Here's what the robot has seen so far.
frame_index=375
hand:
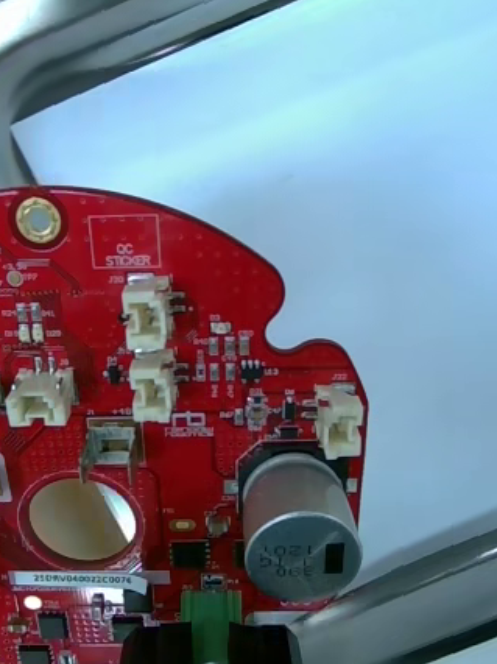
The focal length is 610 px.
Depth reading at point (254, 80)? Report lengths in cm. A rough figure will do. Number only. 18
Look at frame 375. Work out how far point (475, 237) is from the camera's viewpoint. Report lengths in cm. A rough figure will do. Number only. 21
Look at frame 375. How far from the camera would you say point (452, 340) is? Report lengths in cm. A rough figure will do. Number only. 22
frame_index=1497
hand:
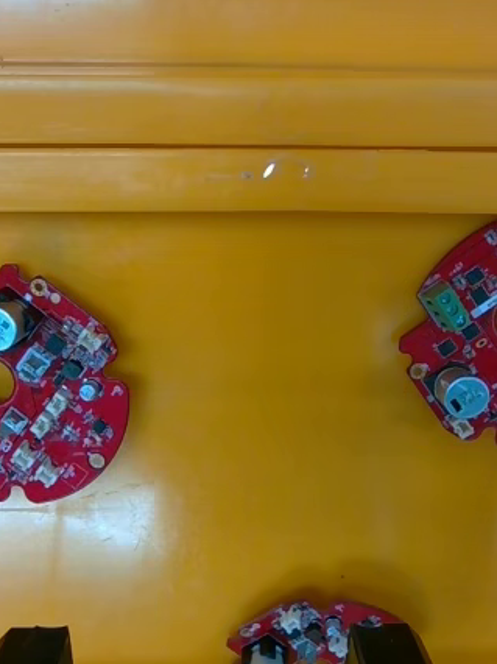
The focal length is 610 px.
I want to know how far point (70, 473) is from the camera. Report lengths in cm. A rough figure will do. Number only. 23
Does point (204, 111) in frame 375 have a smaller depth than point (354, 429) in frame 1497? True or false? True.
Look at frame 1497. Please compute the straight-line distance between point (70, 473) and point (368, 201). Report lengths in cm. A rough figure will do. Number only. 15
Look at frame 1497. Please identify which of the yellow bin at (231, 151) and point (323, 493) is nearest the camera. yellow bin at (231, 151)
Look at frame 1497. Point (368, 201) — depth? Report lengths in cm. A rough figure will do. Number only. 16
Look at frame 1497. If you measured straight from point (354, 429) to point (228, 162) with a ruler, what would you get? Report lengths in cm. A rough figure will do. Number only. 14
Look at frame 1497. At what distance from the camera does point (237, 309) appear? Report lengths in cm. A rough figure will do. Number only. 23
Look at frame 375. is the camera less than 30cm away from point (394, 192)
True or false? True.
